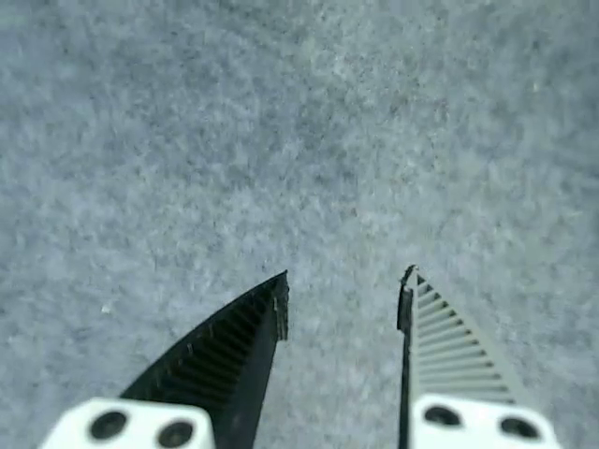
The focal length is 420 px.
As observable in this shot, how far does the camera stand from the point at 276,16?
14.7 centimetres

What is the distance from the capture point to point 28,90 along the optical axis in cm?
14.8

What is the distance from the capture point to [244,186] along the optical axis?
0.509ft

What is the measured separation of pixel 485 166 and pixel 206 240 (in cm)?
10.7

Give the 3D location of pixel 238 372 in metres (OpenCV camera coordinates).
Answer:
(-0.013, 0.033, 0.093)

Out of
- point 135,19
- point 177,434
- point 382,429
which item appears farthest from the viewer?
point 382,429

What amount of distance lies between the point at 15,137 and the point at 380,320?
14.9 cm

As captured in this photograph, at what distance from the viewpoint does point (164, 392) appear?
3.26 inches

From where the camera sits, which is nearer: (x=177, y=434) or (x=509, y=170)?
(x=177, y=434)

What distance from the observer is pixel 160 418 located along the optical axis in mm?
73

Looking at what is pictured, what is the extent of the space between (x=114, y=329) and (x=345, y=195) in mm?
101

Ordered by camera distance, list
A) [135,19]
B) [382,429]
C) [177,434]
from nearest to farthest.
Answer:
[177,434] → [135,19] → [382,429]

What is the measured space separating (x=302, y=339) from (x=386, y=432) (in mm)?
51

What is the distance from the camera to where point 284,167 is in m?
0.155

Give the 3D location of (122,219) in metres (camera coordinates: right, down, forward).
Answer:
(-0.065, -0.001, 0.156)

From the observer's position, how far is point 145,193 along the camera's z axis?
0.507 ft

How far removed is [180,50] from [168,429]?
123 millimetres

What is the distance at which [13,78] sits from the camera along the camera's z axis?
147 millimetres

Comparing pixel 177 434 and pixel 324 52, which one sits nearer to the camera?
pixel 177 434

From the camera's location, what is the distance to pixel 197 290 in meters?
0.160

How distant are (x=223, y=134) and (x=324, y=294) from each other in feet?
0.231

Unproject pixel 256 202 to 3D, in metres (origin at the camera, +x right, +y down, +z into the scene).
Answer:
(-0.016, -0.007, 0.156)
